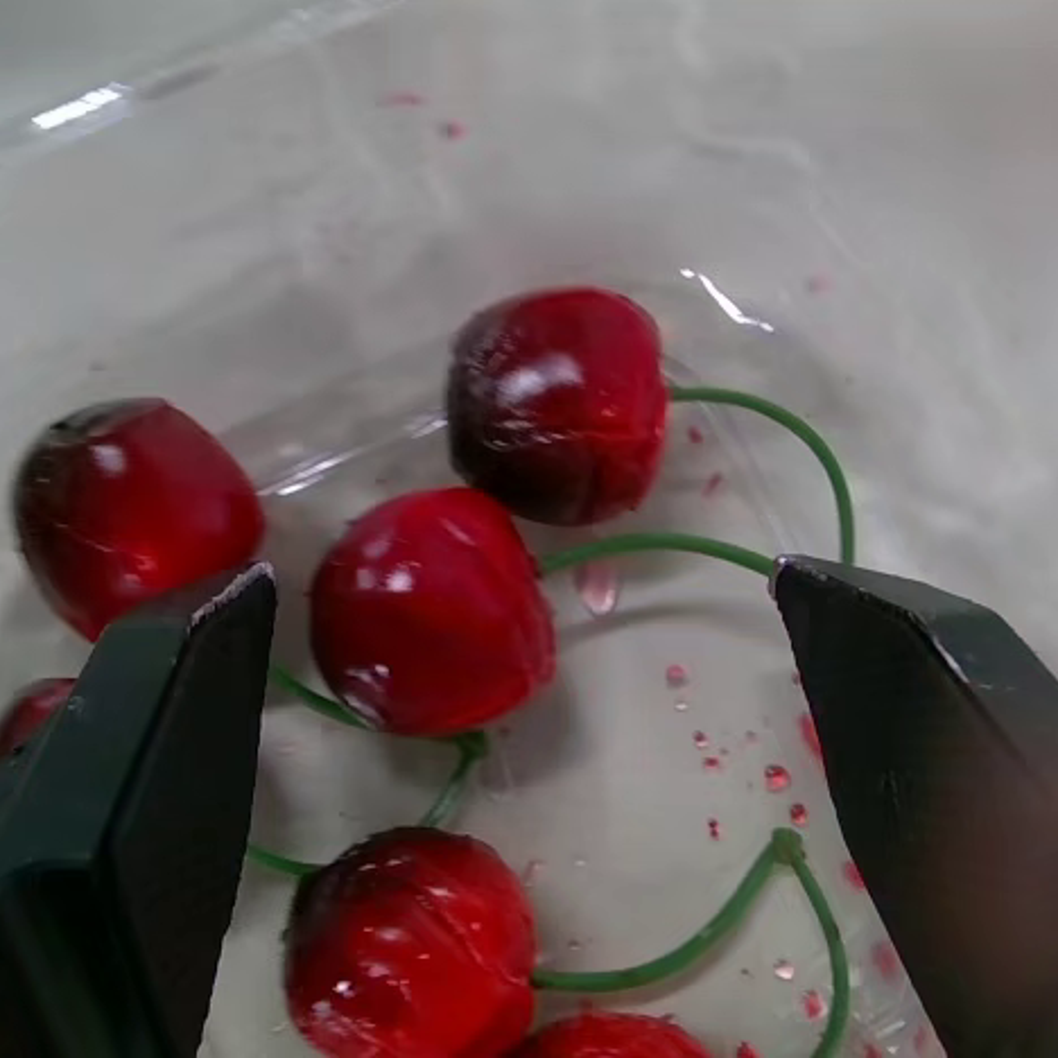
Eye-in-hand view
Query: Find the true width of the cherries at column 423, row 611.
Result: 0.029 m
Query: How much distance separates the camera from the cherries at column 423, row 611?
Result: 0.101 m
